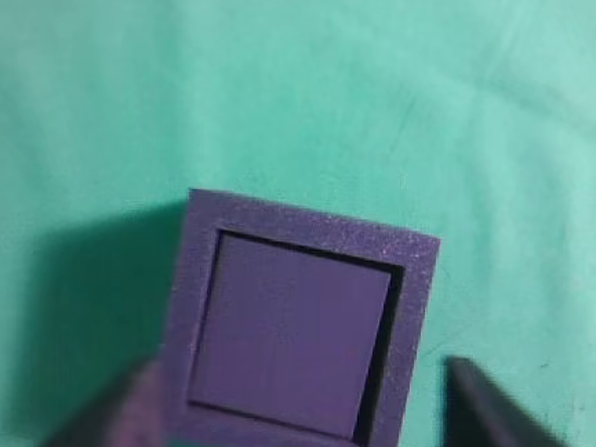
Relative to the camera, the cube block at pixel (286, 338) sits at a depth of 228 mm.
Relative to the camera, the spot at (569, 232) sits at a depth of 300 mm.
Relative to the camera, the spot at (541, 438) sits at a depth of 90 mm.
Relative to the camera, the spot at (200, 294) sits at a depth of 226 mm.
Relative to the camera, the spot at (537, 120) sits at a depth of 298 mm.
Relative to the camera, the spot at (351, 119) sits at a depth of 295 mm.
